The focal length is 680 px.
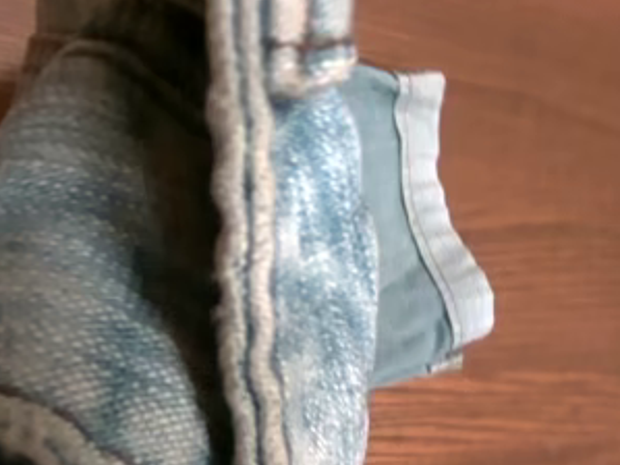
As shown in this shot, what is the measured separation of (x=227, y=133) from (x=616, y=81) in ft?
2.013

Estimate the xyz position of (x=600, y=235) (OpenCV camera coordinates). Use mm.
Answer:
(237, 3, 563)

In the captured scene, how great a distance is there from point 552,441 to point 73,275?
0.488 meters

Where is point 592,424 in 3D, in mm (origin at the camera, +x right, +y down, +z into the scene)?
(217, 148, 518)

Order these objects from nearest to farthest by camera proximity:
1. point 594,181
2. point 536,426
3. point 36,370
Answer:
point 36,370
point 536,426
point 594,181

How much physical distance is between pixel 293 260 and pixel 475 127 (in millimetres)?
451

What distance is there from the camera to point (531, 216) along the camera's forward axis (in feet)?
1.724

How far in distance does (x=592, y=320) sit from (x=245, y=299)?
0.518 m

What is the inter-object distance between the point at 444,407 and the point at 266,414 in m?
0.398

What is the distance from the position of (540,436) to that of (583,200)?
197 mm

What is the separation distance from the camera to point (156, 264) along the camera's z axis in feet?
0.270

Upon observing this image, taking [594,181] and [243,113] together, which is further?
[594,181]

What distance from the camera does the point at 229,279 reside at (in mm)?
79

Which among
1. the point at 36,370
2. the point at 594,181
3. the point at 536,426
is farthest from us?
the point at 594,181

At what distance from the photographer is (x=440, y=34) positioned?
1.675 ft

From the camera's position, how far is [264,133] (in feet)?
0.267

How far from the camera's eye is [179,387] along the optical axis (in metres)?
0.074

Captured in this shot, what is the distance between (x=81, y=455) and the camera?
6.6 centimetres

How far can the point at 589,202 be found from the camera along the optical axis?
563 millimetres

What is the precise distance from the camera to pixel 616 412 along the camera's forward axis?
53.6cm

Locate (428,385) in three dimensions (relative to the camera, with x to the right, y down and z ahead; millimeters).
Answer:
(78, 101, 445)

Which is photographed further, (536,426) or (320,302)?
(536,426)
